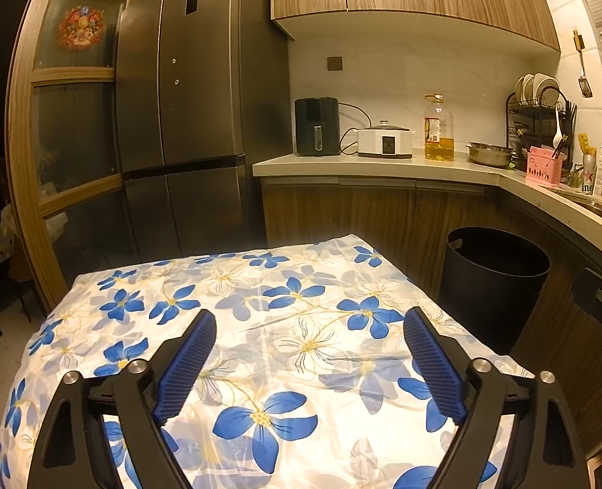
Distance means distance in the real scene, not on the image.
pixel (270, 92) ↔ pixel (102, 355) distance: 47.9 in
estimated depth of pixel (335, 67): 49.1 in
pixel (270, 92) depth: 43.3 in
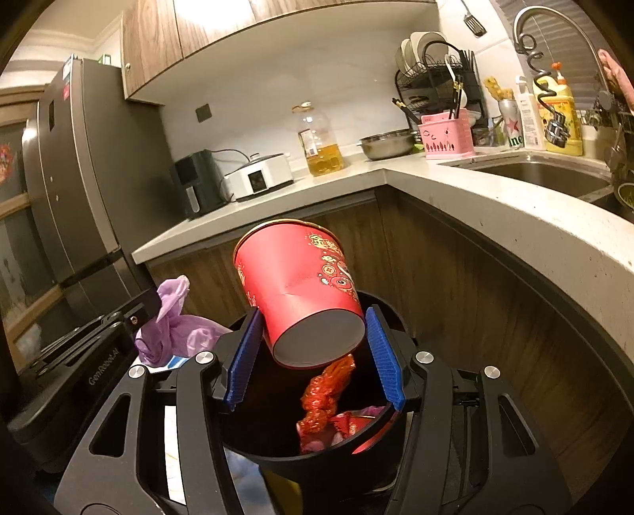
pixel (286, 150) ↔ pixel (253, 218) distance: 24.0 in
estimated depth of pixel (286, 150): 45.7 in
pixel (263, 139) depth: 44.9 in
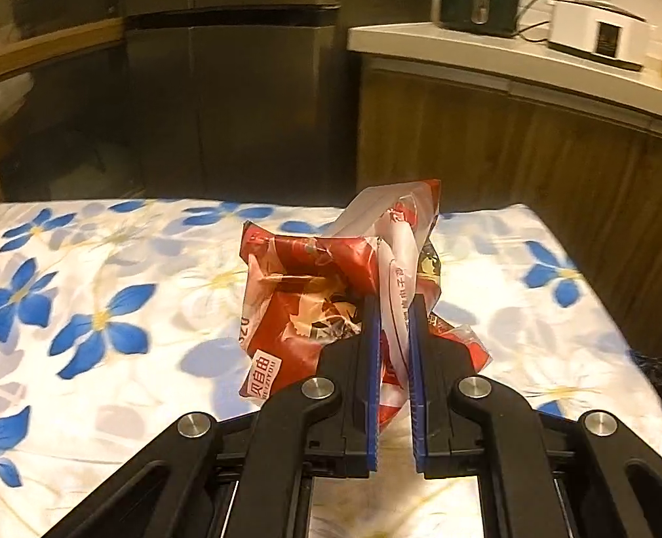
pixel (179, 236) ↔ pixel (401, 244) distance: 12.5 in
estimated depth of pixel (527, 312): 12.8 in
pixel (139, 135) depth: 44.0 in
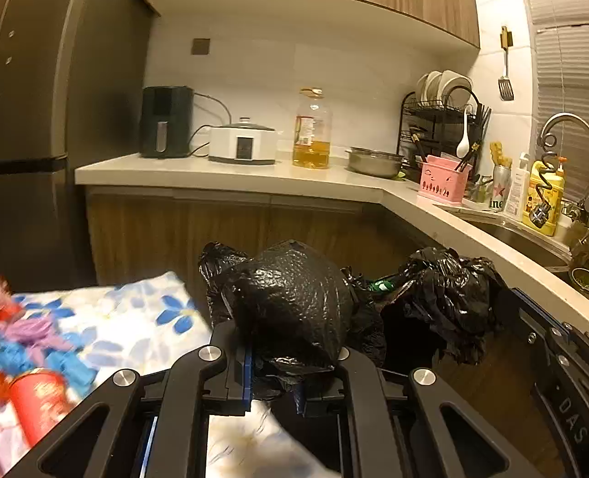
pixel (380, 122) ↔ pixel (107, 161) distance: 49.8 in
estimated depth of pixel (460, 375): 17.3 in
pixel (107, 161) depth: 32.7 in
